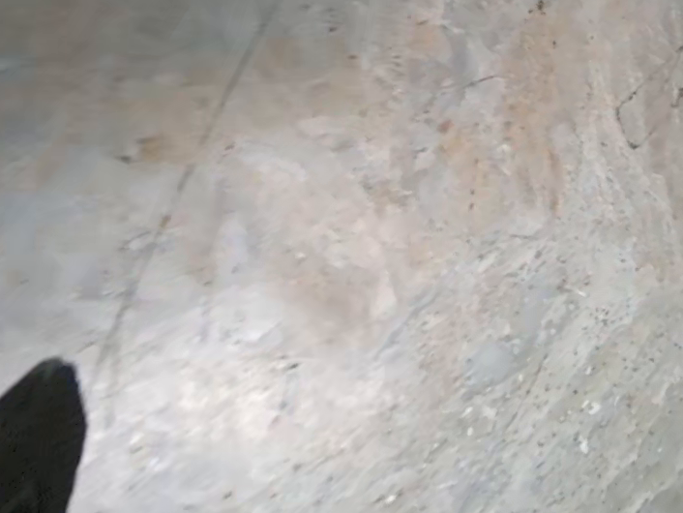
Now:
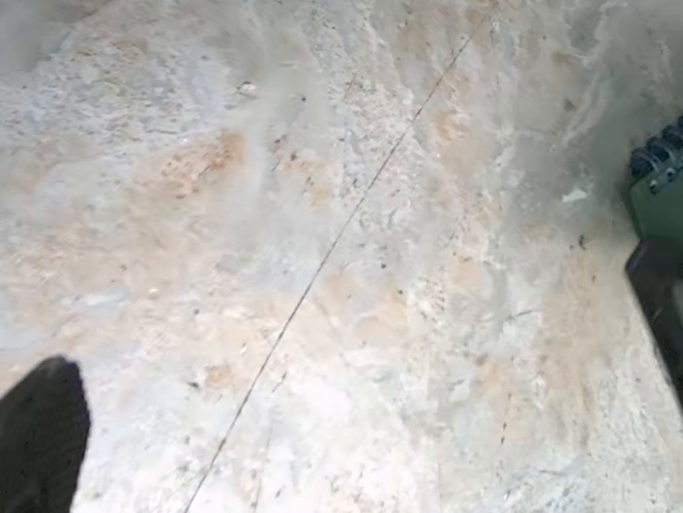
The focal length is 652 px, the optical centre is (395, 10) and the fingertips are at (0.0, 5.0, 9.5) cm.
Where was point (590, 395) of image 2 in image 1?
[557, 160]
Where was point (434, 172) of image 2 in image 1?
out of view
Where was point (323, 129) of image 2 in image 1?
out of view
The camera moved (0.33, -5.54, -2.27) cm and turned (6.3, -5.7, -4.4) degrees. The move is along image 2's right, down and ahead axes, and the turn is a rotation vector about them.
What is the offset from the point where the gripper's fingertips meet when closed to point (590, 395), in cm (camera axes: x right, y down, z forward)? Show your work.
Same point in image 1: (557, 160)
Lens distortion: small, but non-square pixels can throw off triangulation
Estimated depth ≈ 25.1 cm
Right of the camera ≈ 7.5 cm
Down from the camera ≈ 13.8 cm
Offset = (right, down, depth) − fingertips = (7.5, 13.8, 25.1) − (0.0, 5.0, 9.5) = (7.5, 8.8, 15.6) cm
Is that point where the fingertips would close? no
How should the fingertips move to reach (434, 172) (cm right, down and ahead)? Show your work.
Same point in image 1: out of view, so can't triangulate
Estimated depth ≈ 23.5 cm
Right of the camera ≈ 1.4 cm
Down from the camera ≈ 5.4 cm
Offset = (right, down, depth) − fingertips = (1.4, 5.4, 23.5) − (0.0, 5.0, 9.5) = (1.4, 0.4, 14.0) cm
Is that point where the fingertips would close? no
